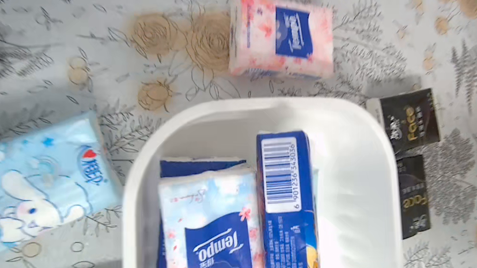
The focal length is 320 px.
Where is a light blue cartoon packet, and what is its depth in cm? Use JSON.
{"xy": [8, 190], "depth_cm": 15.8}
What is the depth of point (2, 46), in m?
0.183
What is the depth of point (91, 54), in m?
0.201
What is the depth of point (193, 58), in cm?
22.6
